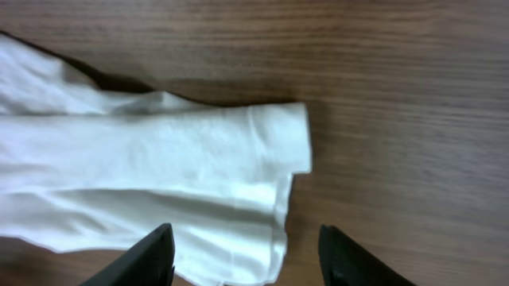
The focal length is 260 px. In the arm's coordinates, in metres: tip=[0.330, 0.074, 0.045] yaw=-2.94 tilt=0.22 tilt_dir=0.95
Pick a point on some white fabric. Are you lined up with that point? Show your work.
White fabric: pixel (124, 162)
Spot straight below the gripper: (266, 165)
Offset right in the picture: about -0.083 m
Offset up in the picture: about -0.011 m
Picture right, in the arm's axes = (cos(yaw), sin(yaw)) = (cos(-2.94), sin(-2.94)) = (-0.980, -0.200)
Picture up, in the arm's axes = (-sin(yaw), cos(yaw)) = (0.200, -0.980)
Move = offset right * picture right + offset up * picture up = -0.083 * (-0.980, -0.200) + (-0.011) * (0.200, -0.980) = (0.079, 0.027) m
New position = tip + move = (0.330, 0.074) + (0.079, 0.027) = (0.409, 0.101) m
Distance to move = sqrt(0.079^2 + 0.027^2) = 0.083 m
Lined up (within 0.02 m)? 0.083 >= 0.02, so no
